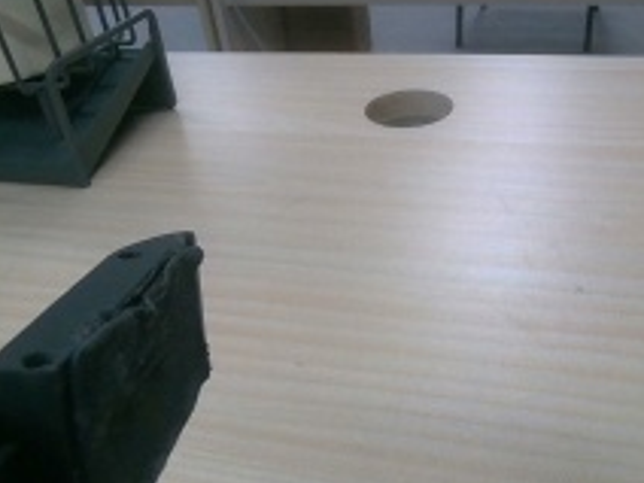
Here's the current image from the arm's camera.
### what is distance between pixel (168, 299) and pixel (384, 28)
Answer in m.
Around 2.41 m, point to point.

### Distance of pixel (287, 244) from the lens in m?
0.28 m from the camera.

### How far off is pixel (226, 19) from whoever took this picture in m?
Maybe 1.74 m.

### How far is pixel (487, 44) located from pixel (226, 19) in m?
I get 0.89 m.

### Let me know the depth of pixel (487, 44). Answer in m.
Maybe 2.12 m.

